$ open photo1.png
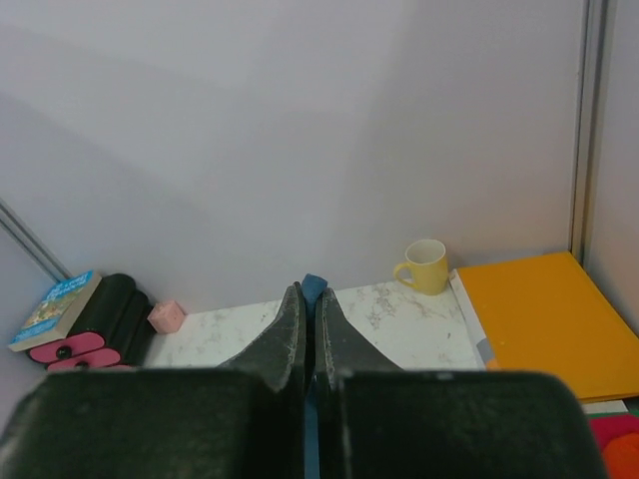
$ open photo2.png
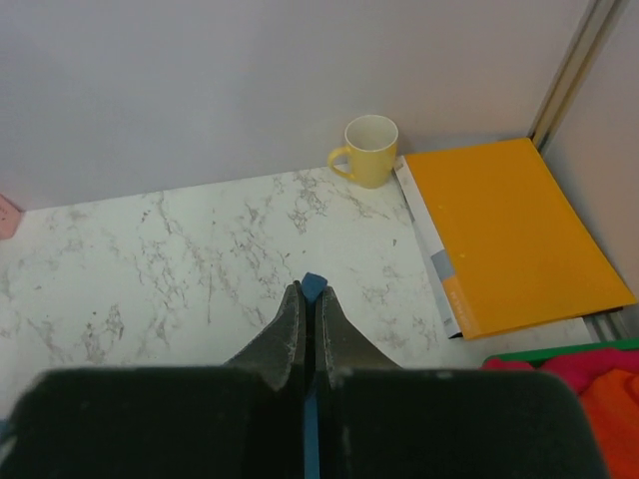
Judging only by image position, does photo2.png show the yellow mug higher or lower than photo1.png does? higher
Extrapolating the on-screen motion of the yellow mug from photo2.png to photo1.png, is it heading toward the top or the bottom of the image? the bottom
